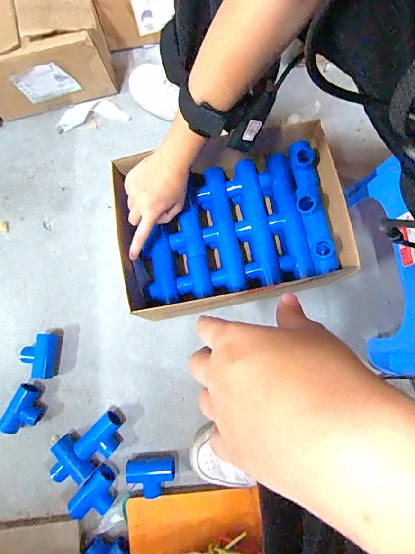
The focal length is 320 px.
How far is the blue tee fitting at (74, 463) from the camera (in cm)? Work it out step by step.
Edge pixels: (77, 434), (77, 484)
True size ~ 7.4 cm
Size in pixels = 484 - 434 = 50 px
Distance from the camera = focal length * true size / size in pixels = 320 * 7.4 / 50 = 47.4 cm
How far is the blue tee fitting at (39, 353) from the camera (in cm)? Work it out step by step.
Edge pixels: (39, 333), (39, 380)
True size ~ 7.3 cm
Size in pixels = 380 - 333 = 47 px
Distance from the camera = focal length * true size / size in pixels = 320 * 7.3 / 47 = 49.7 cm
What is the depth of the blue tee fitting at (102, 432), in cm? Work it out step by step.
Edge pixels: (81, 459), (124, 416)
True size ~ 9.1 cm
Size in pixels = sqrt((124 - 81)**2 + (459 - 416)**2) = 61 px
Distance from the camera = focal length * true size / size in pixels = 320 * 9.1 / 61 = 47.7 cm
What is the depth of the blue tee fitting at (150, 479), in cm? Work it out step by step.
Edge pixels: (125, 475), (175, 475)
True size ~ 7.2 cm
Size in pixels = 175 - 125 = 50 px
Distance from the camera = focal length * true size / size in pixels = 320 * 7.2 / 50 = 46.1 cm
